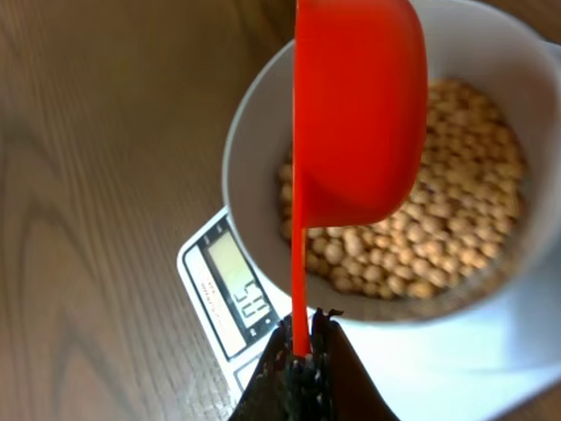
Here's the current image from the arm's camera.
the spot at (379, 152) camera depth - 9.0 centimeters
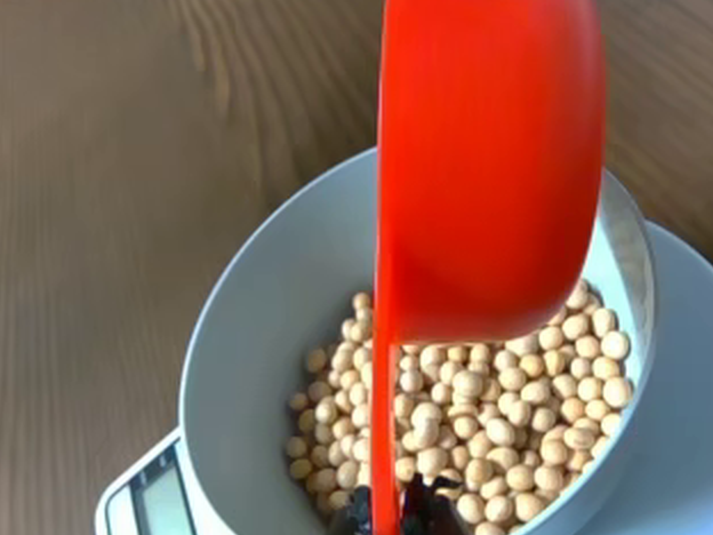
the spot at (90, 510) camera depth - 30.1 centimeters
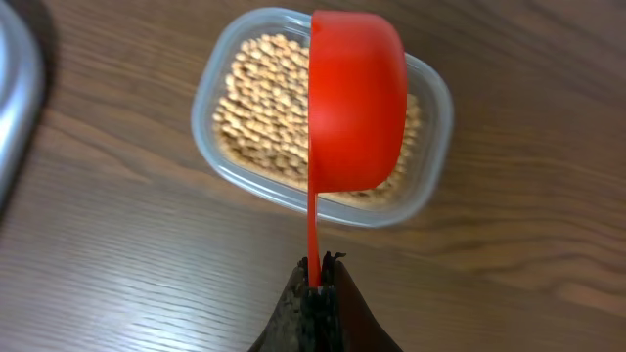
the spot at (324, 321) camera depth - 6.6 centimeters
